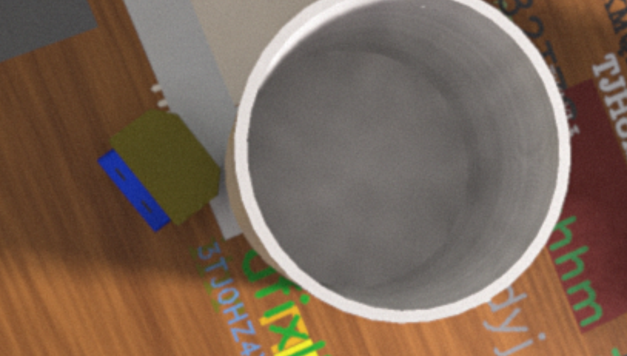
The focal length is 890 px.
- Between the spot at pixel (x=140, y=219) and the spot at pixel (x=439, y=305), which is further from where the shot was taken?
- The spot at pixel (x=140, y=219)
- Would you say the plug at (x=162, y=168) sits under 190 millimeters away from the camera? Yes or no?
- No
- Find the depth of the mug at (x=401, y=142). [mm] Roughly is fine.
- About 313 millimeters
